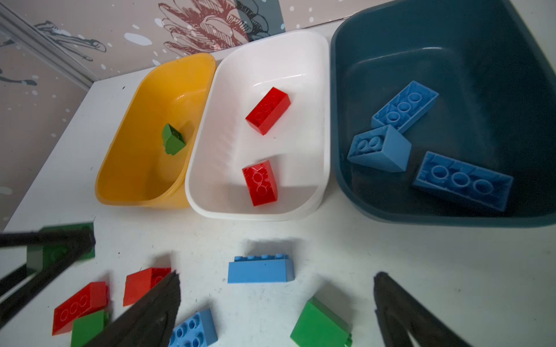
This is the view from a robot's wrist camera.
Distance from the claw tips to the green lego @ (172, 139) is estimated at 298 millimeters.
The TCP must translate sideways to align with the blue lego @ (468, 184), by 173 millimeters right.
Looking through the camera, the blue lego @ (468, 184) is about 175 millimeters away.
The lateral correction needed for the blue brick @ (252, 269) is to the left.
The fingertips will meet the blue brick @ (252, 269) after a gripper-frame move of 24 millimeters left, 86 millimeters down and 73 millimeters forward.
